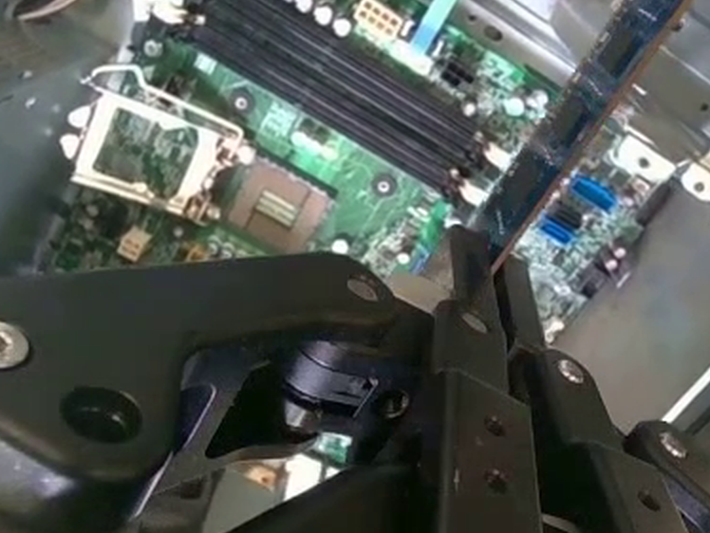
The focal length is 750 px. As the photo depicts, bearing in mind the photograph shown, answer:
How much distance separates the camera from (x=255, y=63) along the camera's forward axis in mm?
342

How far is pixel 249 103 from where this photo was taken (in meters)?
0.35

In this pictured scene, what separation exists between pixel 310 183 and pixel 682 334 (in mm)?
184

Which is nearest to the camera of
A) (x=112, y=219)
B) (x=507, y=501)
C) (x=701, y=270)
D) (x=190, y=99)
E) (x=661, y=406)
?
(x=507, y=501)

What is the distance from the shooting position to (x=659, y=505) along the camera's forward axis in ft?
0.28

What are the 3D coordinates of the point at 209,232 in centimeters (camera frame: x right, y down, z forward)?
(-7.1, -1.7, 38.6)

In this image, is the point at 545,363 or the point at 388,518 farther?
the point at 545,363

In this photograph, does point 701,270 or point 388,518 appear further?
point 701,270

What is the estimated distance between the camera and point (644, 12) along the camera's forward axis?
5.47 inches

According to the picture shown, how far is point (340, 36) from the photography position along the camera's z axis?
1.085 ft

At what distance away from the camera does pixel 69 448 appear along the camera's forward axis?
0.07 m

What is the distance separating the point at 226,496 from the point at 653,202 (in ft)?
0.83

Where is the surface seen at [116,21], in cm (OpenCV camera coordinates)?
(-10.6, -11.0, 35.7)

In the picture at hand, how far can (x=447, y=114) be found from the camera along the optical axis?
34.0cm

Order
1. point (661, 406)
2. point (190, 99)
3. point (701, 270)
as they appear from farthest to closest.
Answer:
point (190, 99) > point (701, 270) > point (661, 406)

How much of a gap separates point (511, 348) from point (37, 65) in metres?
0.25

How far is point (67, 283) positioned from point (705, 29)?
1.060 ft

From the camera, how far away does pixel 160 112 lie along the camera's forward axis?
34.1 cm

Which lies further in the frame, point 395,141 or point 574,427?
point 395,141

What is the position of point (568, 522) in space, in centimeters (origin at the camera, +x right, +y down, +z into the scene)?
(2.6, 3.1, 8.7)

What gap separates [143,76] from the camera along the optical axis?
34.9 cm

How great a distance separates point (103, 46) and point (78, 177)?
6.0 centimetres

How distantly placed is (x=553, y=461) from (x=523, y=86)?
26.3 cm
